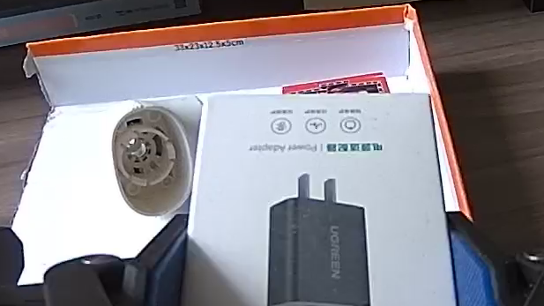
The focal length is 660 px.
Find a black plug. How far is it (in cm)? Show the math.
Position in the image: (318, 246)
Endpoints: (268, 243), (366, 245)
Size in the image = sqrt((366 - 268)^2 + (245 - 243)^2) = 98 px
Actual size: about 1.9 cm
Distance from the camera = focal length * actual size / size in the image = 660 * 1.9 / 98 = 12.8 cm
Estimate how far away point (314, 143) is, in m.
0.14
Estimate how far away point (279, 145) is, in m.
0.14
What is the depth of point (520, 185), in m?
0.32
